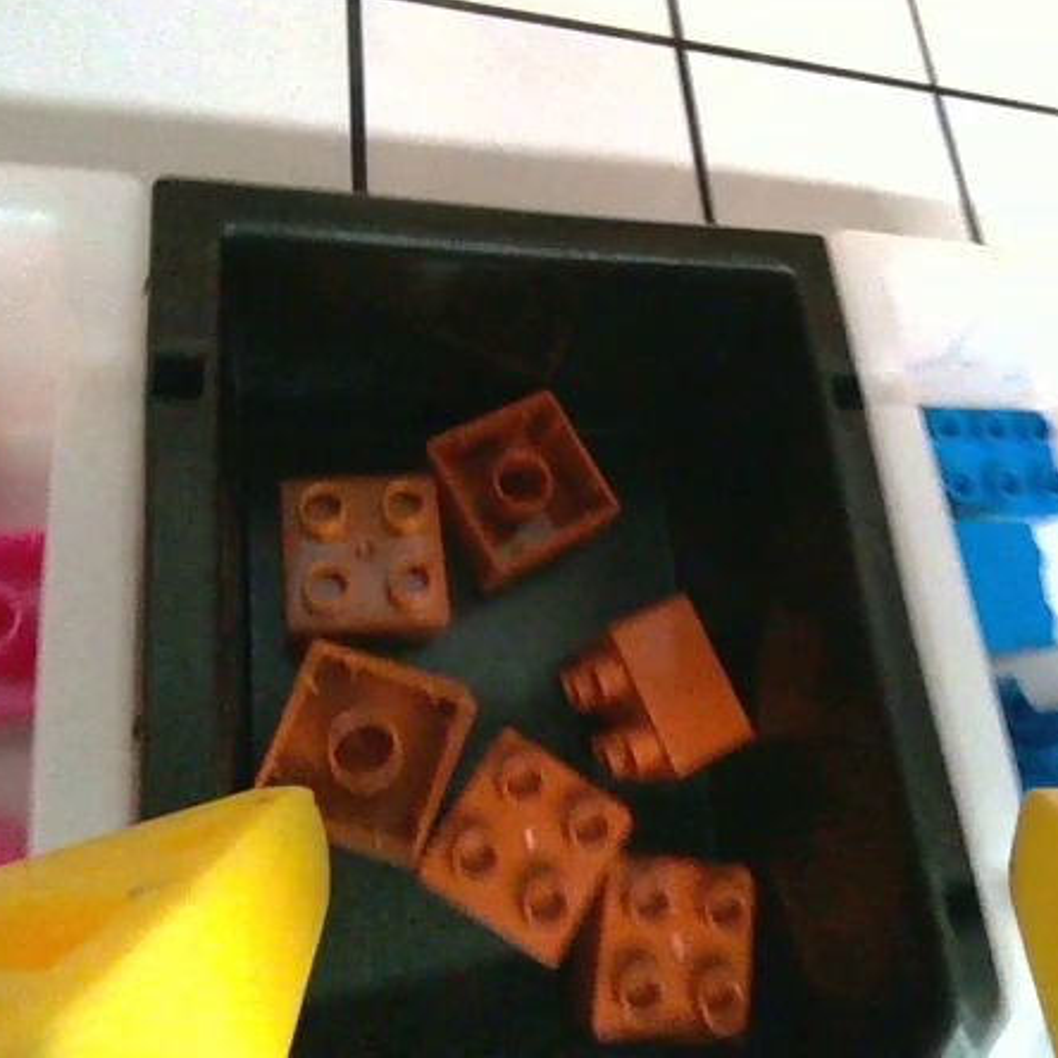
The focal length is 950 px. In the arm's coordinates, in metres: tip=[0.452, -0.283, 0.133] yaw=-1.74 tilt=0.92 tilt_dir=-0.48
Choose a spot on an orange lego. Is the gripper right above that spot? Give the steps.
Orange lego: at (520, 856)
Spot straight below the gripper: (470, 858)
Offset right in the picture: about 0.010 m
Offset up in the picture: about 0.001 m
Picture right, in the arm's axes = (cos(yaw), sin(yaw)) = (cos(-1.74), sin(-1.74)) = (-0.168, -0.986)
Picture up, in the arm's axes = (-sin(yaw), cos(yaw)) = (0.986, -0.168)
Move = offset right * picture right + offset up * picture up = 0.010 * (-0.168, -0.986) + 0.001 * (0.986, -0.168) = (-0.001, -0.010) m
New position = tip + move = (0.452, -0.283) + (-0.001, -0.010) = (0.451, -0.293) m
Distance to move = sqrt((-0.001)^2 + (-0.010)^2) = 0.010 m
Lined up (within 0.02 m)? 0.010 < 0.02, so yes
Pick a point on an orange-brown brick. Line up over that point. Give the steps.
Orange-brown brick: at (651, 677)
Spot straight below the gripper: (470, 858)
Offset right in the picture: about 0.032 m
Offset up in the picture: about 0.035 m
Picture right, in the arm's axes = (cos(yaw), sin(yaw)) = (cos(-1.74), sin(-1.74)) = (-0.168, -0.986)
Picture up, in the arm's axes = (-sin(yaw), cos(yaw)) = (0.986, -0.168)
Move = offset right * picture right + offset up * picture up = 0.032 * (-0.168, -0.986) + 0.035 * (0.986, -0.168) = (0.029, -0.037) m
New position = tip + move = (0.452, -0.283) + (0.029, -0.037) = (0.481, -0.320) m
Distance to move = sqrt(0.029^2 + (-0.037)^2) = 0.047 m
Lined up already (within 0.02 m)? 0.047 >= 0.02, so no
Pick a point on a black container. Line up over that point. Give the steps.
Black container: at (330, 330)
Spot straight below the gripper: (470, 858)
Offset right in the picture: about -0.039 m
Offset up in the picture: about 0.089 m
Picture right, in the arm's axes = (cos(yaw), sin(yaw)) = (cos(-1.74), sin(-1.74)) = (-0.168, -0.986)
Picture up, in the arm's axes = (-sin(yaw), cos(yaw)) = (0.986, -0.168)
Move = offset right * picture right + offset up * picture up = -0.039 * (-0.168, -0.986) + 0.089 * (0.986, -0.168) = (0.094, 0.024) m
New position = tip + move = (0.452, -0.283) + (0.094, 0.024) = (0.546, -0.259) m
Distance to move = sqrt(0.094^2 + 0.024^2) = 0.097 m
Lined up already (within 0.02 m)? 0.097 >= 0.02, so no
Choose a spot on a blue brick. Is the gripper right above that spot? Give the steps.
Blue brick: at (997, 461)
Spot straight below the gripper: (470, 858)
Offset right in the picture: about 0.135 m
Offset up in the picture: about 0.103 m
Picture right, in the arm's axes = (cos(yaw), sin(yaw)) = (cos(-1.74), sin(-1.74)) = (-0.168, -0.986)
Picture up, in the arm's axes = (-sin(yaw), cos(yaw)) = (0.986, -0.168)
Move = offset right * picture right + offset up * picture up = 0.135 * (-0.168, -0.986) + 0.103 * (0.986, -0.168) = (0.079, -0.150) m
New position = tip + move = (0.452, -0.283) + (0.079, -0.150) = (0.531, -0.433) m
Distance to move = sqrt(0.079^2 + (-0.150)^2) = 0.170 m
Lined up (within 0.02 m)? 0.170 >= 0.02, so no
